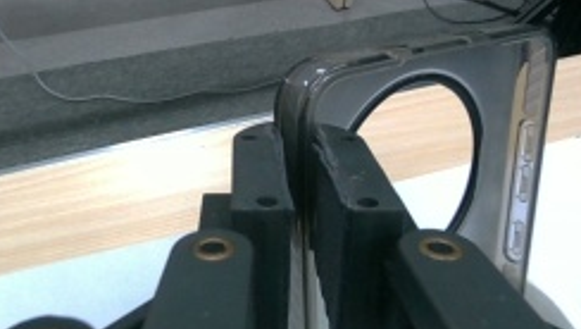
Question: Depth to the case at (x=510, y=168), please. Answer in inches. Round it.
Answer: Somewhere near 7 inches.

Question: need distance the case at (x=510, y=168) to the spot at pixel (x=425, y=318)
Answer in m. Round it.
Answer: Roughly 0.12 metres in a straight line.

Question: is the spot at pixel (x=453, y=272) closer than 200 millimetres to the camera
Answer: yes

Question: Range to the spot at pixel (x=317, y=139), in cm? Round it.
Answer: The spot at pixel (x=317, y=139) sits about 11 centimetres away.

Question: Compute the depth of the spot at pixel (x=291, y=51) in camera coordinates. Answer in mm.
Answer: 1579 millimetres.

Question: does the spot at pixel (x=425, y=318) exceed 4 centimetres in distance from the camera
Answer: yes

